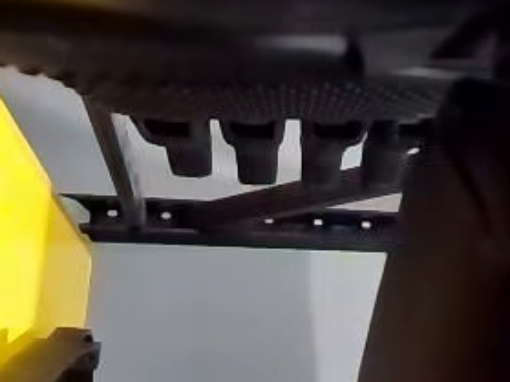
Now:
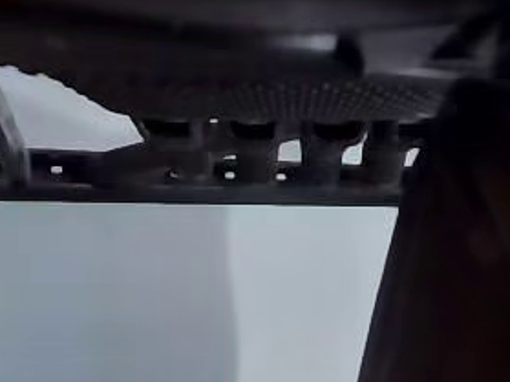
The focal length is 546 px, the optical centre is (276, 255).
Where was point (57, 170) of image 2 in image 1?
[166, 217]
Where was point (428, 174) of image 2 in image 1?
on the gripper
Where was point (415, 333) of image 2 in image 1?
on the gripper
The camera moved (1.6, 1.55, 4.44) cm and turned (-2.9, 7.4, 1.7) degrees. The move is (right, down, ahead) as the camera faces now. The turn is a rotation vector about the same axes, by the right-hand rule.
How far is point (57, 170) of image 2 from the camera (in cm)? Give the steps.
Match in image 1: (166, 217)
Lens distortion: small
Corrected for the turn = (166, 217) rotated by (2.9, -7.4, -1.7) degrees = (88, 192)
Parallax in x = 88 - 57 = 31 px
Pixels from centre = 88 - 276 = -188 px
Depth = (focal length * move right - pixels from centre * move ahead) / parallax = (546 * 1.6 - (-188) * 4.44) / 31 = (873.6 - (-834.72)) / 31 = 1708.32 / 31 = 55.1 cm
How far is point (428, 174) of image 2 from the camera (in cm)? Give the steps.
Match in image 1: it moves with the camera, so can't triangulate
Depth: about 5.8 cm
